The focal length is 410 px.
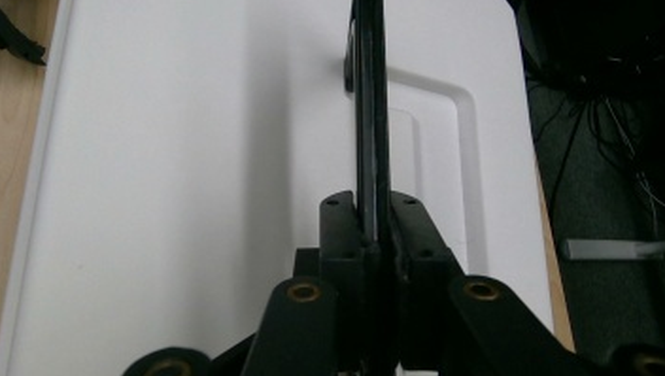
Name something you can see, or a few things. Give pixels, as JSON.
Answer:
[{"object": "lid", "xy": [178, 159]}, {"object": "handle", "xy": [369, 91]}]

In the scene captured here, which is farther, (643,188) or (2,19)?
(643,188)

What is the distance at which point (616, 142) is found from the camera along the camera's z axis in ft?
5.11

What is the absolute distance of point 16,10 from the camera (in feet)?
0.94

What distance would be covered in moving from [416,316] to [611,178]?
174.5 cm

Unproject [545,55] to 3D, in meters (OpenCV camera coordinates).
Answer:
(0.778, -0.484, 1.503)

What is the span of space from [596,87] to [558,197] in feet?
1.42

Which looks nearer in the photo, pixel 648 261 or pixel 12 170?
pixel 12 170

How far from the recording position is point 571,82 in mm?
1431

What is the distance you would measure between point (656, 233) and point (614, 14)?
812mm

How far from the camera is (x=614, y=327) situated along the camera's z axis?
4.331ft

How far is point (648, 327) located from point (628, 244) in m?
0.29

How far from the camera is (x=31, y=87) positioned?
27.6 cm

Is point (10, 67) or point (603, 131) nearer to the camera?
point (10, 67)

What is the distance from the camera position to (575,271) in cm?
130.9

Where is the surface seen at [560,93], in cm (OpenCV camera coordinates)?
(83.6, -34.6, 150.5)

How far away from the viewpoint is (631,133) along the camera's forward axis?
1.60 m

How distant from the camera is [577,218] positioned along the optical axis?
138.0 cm
